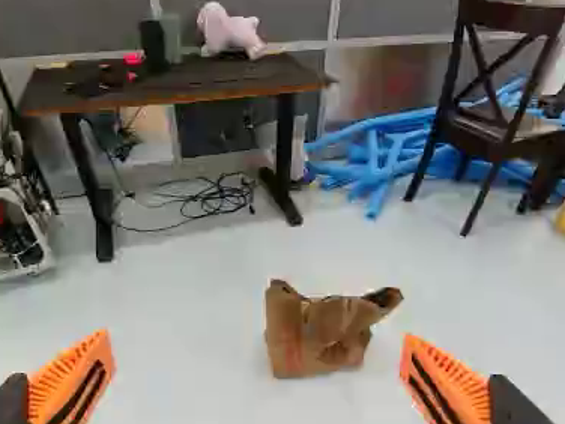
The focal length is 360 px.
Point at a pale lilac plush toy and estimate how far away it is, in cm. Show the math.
Location: (224, 32)
Opposite edges: (199, 28), (255, 32)
Size in the image = sqrt((255 - 199)**2 + (32 - 28)**2) = 56 px
Real size ~ 23.7 cm
Depth = focal length * real size / size in the image = 360 * 23.7 / 56 = 152.4 cm
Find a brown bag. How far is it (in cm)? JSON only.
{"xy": [314, 337], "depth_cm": 104.0}
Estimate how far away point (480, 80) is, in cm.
136.4
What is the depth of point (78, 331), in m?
1.245
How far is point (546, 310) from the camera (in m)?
1.323
